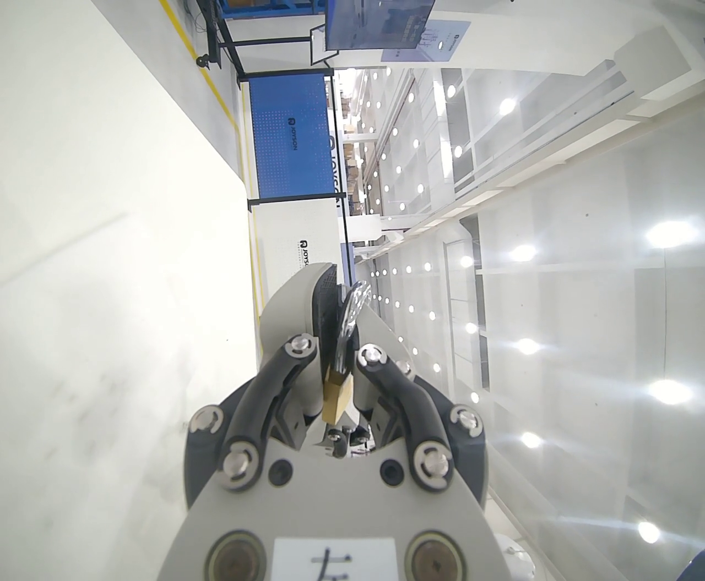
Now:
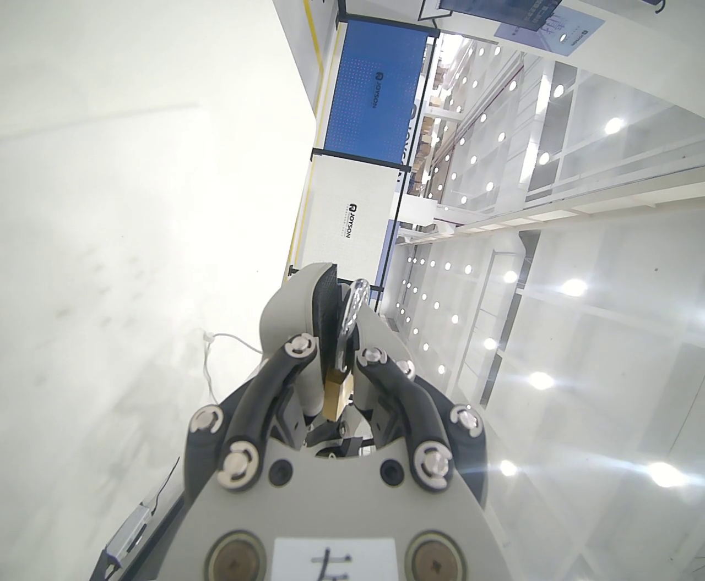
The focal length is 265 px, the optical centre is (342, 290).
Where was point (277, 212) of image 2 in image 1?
[230, 276]
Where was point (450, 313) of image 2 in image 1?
[426, 312]
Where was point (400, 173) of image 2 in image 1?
[337, 199]
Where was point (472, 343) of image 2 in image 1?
[455, 333]
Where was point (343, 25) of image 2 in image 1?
[245, 84]
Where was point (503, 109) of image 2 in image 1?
[409, 120]
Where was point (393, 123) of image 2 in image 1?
[317, 158]
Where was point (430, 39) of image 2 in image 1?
[327, 78]
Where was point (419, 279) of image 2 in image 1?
[387, 289]
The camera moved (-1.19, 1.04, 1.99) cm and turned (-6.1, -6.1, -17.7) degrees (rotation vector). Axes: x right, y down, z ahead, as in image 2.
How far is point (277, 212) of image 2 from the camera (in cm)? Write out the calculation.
Same point in image 1: (230, 276)
Lens distortion: small
With the camera's turn undone = (230, 276) rotated by (6.1, 6.1, 17.7) degrees = (273, 220)
Parallax in y = 220 − 212 = 8 px, too small to triangulate
Depth ≈ 47.9 cm
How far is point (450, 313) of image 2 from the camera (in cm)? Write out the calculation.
Same point in image 1: (426, 312)
Lens distortion: small
With the camera's turn undone = (426, 312) rotated by (6.1, 6.1, 17.7) degrees = (450, 314)
Parallax in y = 314 − 313 = 1 px, too small to triangulate
Depth ≈ 895.0 cm
